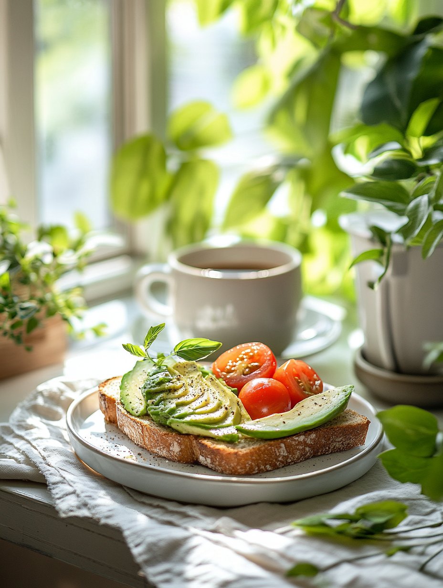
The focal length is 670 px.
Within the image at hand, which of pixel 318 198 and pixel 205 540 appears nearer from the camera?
pixel 205 540

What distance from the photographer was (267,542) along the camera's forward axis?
16.1 inches

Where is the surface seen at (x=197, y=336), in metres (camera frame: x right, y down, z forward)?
(-0.03, 0.05, 0.72)

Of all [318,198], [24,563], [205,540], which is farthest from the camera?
[318,198]

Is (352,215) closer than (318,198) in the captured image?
Yes

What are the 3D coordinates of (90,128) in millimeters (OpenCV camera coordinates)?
(-206, -262, 1062)

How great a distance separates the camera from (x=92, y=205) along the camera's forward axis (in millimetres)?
1104

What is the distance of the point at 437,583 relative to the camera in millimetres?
375

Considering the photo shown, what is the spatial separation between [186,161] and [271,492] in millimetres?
656

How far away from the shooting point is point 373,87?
68cm

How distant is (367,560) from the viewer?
1.29ft

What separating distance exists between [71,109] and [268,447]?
0.72m

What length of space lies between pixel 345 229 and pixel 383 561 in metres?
0.34

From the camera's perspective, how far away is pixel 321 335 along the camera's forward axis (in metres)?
0.77

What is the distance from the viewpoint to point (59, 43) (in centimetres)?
95

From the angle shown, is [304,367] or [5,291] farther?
[5,291]

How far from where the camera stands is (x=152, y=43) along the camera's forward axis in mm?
1058

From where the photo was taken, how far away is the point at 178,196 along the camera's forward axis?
39.3 inches

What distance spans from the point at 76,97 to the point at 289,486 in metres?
0.76

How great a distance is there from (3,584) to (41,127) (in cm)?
64

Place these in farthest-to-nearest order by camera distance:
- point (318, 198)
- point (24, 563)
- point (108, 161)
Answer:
point (108, 161) > point (318, 198) > point (24, 563)

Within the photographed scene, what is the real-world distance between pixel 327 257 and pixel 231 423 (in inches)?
22.0

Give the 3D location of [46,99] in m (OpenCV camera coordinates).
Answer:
(-0.25, -0.28, 0.96)
